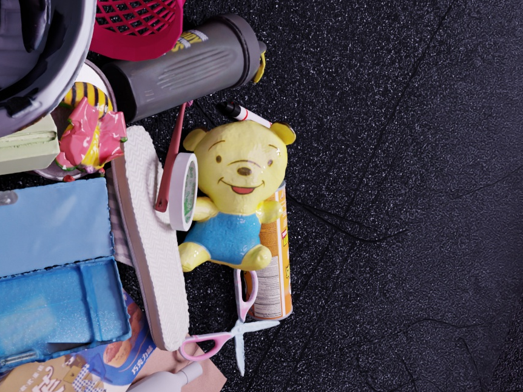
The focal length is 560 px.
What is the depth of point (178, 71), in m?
0.63
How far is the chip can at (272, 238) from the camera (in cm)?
86.7
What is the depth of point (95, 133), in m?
0.54
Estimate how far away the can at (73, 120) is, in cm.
58.5
